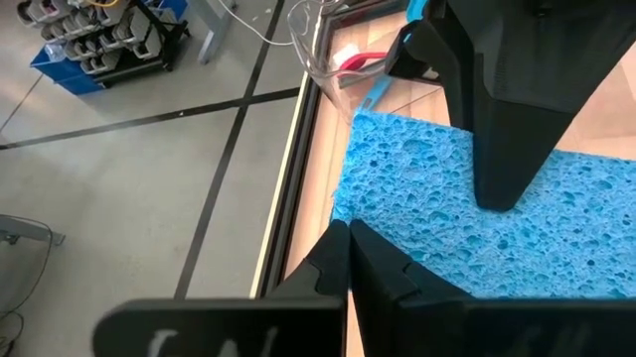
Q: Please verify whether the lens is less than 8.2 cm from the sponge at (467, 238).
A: Nope.
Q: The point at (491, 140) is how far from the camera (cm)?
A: Approx. 10.2 cm.
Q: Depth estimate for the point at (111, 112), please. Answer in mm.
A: Approx. 2673 mm.
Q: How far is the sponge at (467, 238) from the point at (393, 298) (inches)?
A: Approx. 2.3 in.
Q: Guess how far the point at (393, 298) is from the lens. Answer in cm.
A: Approx. 6.0 cm.
